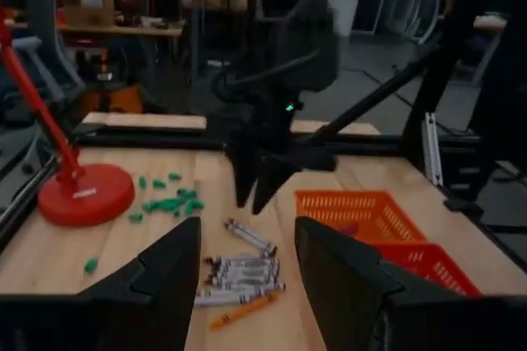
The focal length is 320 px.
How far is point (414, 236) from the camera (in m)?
0.42
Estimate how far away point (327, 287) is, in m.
0.08
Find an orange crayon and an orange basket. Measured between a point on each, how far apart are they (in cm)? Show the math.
Orange crayon: pixel (259, 302), depth ≈ 37.2 cm
Orange basket: pixel (361, 213), depth ≈ 49.9 cm
Difference across the image ≈ 19.8 cm
Depth difference = 49.9 − 37.2 = 12.7 cm
Total distance = √(difference across the image² + depth difference²) = √(19.8² + 12.7²) = 23.5 cm
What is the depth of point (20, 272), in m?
0.39
